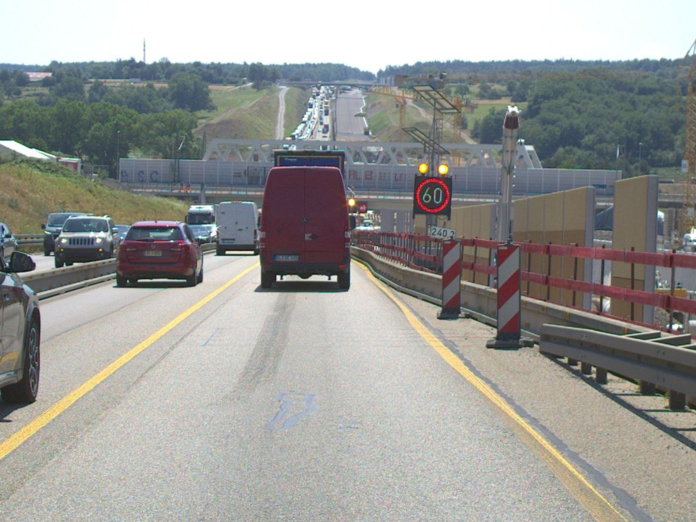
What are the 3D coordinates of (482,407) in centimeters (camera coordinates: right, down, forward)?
(109, 118, 1517)

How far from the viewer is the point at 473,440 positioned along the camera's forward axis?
12.9 meters

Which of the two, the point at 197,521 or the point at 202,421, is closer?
the point at 197,521

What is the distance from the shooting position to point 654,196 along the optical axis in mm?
45627

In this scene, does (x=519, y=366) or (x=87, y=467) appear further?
(x=519, y=366)

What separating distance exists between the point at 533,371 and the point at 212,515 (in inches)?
363

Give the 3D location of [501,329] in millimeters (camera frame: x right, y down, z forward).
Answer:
(2098, 935, 25556)

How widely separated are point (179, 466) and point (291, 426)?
7.68 feet

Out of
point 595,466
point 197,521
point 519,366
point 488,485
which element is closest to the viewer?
point 197,521

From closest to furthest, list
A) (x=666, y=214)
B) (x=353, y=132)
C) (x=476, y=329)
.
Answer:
(x=476, y=329) → (x=666, y=214) → (x=353, y=132)

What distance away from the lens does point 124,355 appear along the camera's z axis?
20314mm

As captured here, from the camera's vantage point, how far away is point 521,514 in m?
9.58

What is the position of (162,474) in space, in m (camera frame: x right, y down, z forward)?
(-1.10, 1.26, 11.06)

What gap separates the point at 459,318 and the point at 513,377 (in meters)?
10.2

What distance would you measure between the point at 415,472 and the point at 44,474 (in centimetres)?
220

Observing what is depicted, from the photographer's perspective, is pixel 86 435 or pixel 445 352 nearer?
pixel 86 435

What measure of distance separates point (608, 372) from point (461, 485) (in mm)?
7916

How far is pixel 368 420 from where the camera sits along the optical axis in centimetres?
1390

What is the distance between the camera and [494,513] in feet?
31.6

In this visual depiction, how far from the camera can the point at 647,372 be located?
48.9 ft

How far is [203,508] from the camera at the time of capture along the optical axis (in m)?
9.77

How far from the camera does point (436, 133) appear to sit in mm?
68468

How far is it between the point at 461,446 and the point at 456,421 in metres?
1.54
